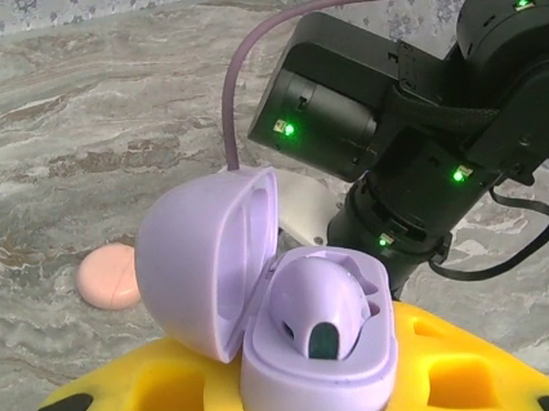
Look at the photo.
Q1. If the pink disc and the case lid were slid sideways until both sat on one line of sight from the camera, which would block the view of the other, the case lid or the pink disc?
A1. The case lid

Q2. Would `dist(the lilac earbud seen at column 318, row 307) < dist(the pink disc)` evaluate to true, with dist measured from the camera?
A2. Yes

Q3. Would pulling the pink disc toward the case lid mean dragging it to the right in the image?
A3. Yes

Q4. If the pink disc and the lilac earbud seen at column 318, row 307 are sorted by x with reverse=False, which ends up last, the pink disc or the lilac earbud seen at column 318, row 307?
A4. The lilac earbud

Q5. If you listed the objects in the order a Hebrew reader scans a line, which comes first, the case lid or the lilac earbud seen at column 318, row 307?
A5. The lilac earbud

